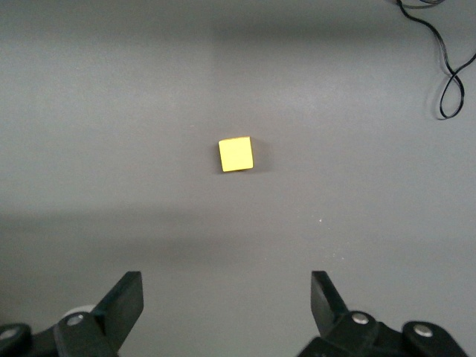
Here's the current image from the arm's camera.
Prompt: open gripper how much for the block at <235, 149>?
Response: Approximately 5.0cm.

